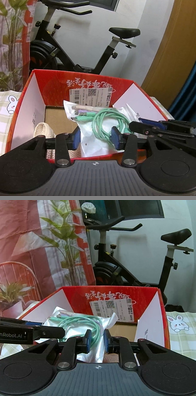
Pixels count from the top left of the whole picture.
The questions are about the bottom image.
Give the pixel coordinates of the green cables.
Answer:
[78, 321]

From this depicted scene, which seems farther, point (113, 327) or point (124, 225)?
point (124, 225)

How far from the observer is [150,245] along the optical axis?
0.921 metres

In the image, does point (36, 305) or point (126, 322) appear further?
point (126, 322)

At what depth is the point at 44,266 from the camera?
644 mm

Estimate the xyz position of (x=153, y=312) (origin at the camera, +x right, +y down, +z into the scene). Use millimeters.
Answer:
(118, 30, 219)

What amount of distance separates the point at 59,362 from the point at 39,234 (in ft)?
2.465

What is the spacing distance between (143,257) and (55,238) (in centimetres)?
82.1

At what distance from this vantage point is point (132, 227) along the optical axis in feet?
3.075

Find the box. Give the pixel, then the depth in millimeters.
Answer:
(151, 314), 229 millimeters

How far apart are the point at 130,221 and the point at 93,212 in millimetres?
521

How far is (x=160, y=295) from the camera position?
0.744ft

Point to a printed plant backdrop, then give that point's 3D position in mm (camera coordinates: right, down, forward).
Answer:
(27, 252), at (-413, -273, 532)

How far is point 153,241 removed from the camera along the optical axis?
2.902ft

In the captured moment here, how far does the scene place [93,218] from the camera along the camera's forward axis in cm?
120.5

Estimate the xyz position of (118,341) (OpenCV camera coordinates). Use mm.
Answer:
(18, 38, 91)

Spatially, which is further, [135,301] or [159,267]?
[159,267]

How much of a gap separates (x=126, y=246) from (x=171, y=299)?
0.732 meters

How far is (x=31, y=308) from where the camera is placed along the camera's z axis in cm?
26.1

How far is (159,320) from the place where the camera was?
0.553 feet
